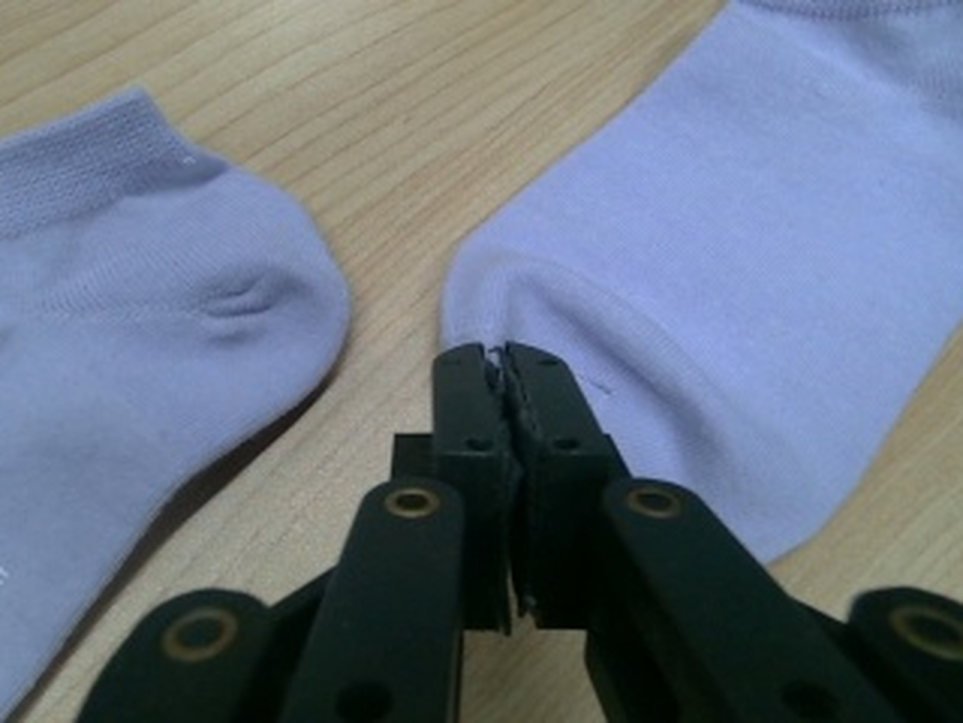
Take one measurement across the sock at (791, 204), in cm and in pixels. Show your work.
Physical size ~ 8.1 cm
Edge pixels: (648, 94), (953, 330)
Size in pixels = sqrt((953 - 648)**2 + (330 - 94)**2) = 386 px
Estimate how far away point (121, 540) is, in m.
0.10
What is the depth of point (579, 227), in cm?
12.8
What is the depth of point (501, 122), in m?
0.15
